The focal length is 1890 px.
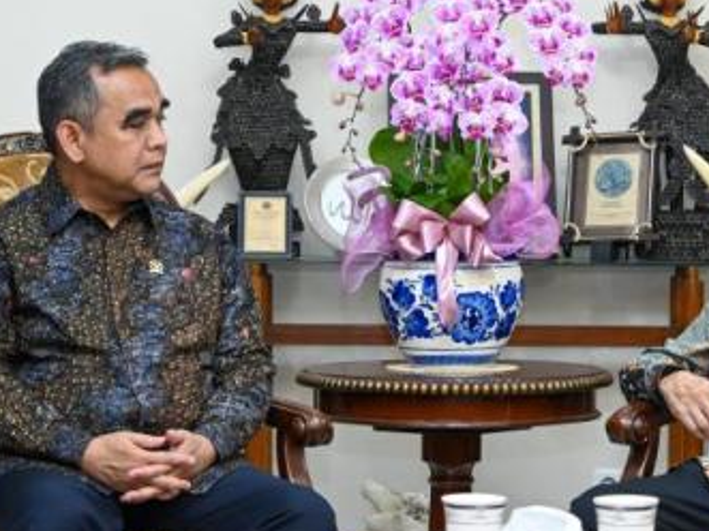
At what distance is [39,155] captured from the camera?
366cm

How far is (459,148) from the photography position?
12.4 feet

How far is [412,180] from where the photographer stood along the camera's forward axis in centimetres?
374

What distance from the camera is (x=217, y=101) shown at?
16.2ft

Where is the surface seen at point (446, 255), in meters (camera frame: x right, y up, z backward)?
(0.18, 0.02, -3.67)

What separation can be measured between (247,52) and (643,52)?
40.6 inches

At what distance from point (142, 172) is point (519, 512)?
1.30 m

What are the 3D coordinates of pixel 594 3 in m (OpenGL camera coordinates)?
(0.62, 0.68, -4.85)

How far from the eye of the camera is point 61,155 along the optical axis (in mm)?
3332

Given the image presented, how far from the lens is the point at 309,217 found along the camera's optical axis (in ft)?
15.6

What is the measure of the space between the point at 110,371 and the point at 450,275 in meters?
0.77

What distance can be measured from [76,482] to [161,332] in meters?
0.33

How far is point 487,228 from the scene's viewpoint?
375 cm

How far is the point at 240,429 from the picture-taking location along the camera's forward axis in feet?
10.6

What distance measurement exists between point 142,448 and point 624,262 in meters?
1.92

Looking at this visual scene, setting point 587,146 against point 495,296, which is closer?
point 495,296

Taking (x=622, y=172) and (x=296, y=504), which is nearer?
(x=296, y=504)

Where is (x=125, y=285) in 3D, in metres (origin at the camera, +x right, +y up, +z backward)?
(-0.39, -0.04, -3.28)

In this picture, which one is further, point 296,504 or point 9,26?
point 9,26

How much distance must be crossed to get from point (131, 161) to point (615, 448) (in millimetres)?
2116

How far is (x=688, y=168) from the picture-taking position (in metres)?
4.64
